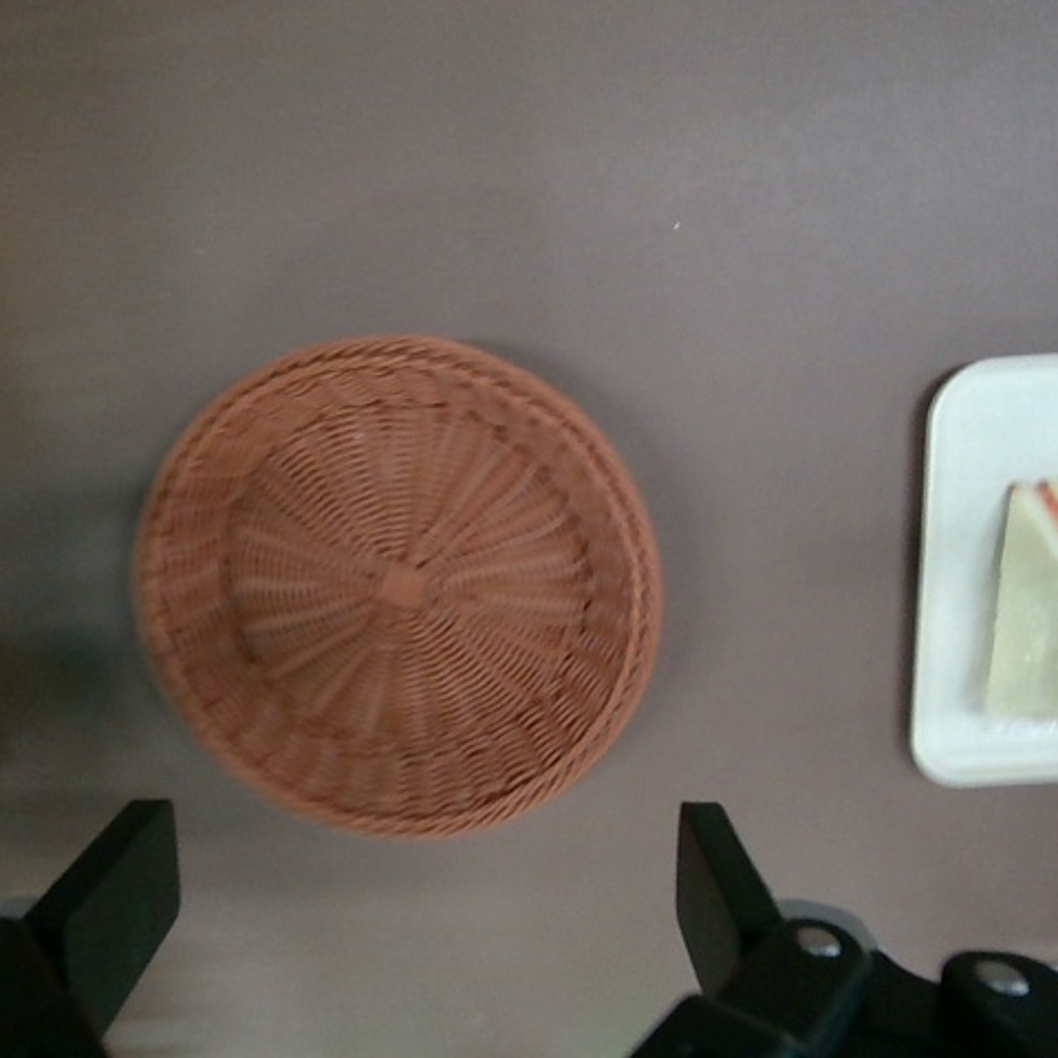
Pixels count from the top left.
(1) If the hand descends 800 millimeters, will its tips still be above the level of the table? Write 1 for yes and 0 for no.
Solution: 0
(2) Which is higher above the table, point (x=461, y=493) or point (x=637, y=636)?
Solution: Point (x=637, y=636)
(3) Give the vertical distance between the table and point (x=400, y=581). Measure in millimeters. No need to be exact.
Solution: 16 millimeters
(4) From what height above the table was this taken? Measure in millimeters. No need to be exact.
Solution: 500 millimeters
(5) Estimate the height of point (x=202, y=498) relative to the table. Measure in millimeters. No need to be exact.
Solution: 34 millimeters
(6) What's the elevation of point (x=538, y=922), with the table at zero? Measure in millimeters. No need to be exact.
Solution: 0 millimeters
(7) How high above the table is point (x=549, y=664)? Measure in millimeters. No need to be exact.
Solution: 15 millimeters
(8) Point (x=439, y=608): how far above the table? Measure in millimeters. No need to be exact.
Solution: 16 millimeters
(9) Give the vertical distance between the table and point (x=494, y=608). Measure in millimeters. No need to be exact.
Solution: 16 millimeters
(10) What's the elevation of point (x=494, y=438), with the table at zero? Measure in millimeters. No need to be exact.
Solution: 15 millimeters
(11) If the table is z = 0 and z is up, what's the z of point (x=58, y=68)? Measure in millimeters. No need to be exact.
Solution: 0 millimeters
